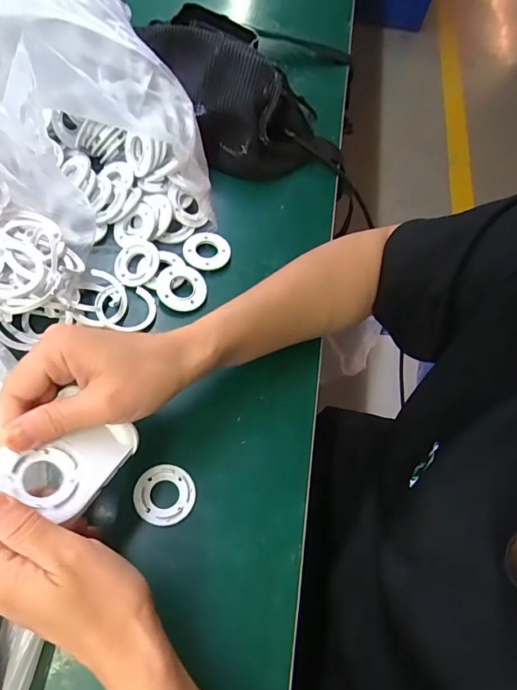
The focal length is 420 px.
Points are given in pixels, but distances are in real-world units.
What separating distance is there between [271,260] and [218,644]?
13.31 inches

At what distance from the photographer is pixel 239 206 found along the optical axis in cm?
47.1

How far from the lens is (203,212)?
439 mm

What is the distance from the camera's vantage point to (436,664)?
0.21 meters

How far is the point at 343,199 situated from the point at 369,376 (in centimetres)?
64.6

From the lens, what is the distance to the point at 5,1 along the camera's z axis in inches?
16.33

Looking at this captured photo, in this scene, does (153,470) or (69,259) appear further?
(69,259)

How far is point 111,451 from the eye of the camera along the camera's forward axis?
0.819 ft

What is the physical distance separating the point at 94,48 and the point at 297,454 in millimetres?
405

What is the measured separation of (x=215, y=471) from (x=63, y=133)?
379 millimetres

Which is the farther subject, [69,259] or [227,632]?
[69,259]

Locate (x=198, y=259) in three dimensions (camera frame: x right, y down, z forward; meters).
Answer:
(-0.059, -0.078, 0.415)

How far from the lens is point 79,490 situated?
22.8 cm

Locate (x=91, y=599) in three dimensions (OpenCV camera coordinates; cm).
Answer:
(-8.1, 12.4, 18.3)

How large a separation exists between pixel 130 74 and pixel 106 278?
19.7 cm

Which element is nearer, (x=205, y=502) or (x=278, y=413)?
(x=205, y=502)

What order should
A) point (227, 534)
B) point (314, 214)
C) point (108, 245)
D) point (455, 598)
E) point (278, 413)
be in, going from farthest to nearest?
point (314, 214) → point (108, 245) → point (278, 413) → point (227, 534) → point (455, 598)

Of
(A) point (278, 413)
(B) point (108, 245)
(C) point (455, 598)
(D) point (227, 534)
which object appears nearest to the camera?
(C) point (455, 598)

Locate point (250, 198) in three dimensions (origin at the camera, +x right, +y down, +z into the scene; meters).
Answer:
(-0.011, -0.155, 0.487)

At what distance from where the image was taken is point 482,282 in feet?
0.86

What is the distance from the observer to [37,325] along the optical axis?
1.162 ft

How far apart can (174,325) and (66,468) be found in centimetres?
17.8

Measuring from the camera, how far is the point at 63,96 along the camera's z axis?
412 mm
